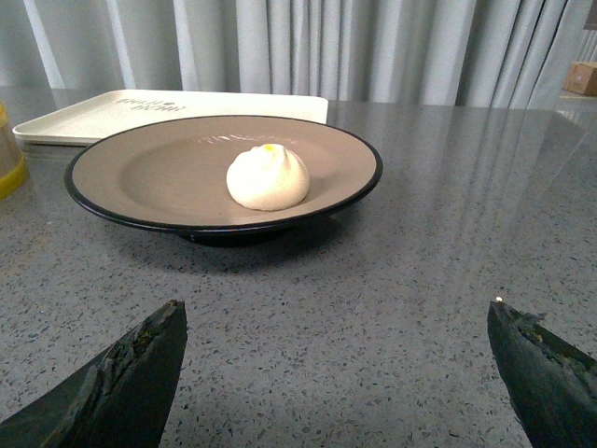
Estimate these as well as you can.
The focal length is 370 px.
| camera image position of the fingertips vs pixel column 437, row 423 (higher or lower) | higher |
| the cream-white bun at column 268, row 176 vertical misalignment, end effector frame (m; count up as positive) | -0.024 |
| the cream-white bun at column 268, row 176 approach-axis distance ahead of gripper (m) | 0.155 |
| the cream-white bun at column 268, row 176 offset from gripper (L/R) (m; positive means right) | -0.029 |
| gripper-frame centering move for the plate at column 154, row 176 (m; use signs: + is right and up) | (-0.124, -0.042) |
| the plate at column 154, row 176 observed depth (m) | 0.295 |
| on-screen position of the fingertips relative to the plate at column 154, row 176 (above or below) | below |
